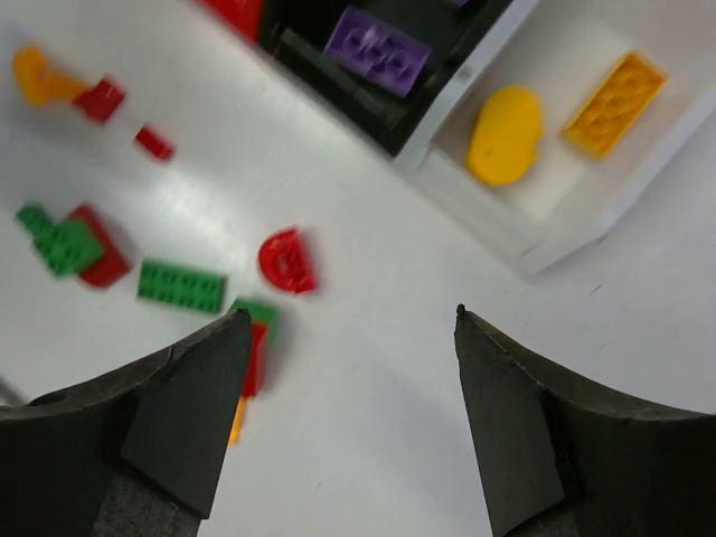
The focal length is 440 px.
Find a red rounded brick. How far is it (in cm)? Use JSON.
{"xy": [286, 261], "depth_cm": 31.9}
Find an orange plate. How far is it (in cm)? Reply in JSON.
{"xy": [614, 103], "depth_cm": 29.0}
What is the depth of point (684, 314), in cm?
31.6
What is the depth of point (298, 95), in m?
0.323
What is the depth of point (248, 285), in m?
0.338
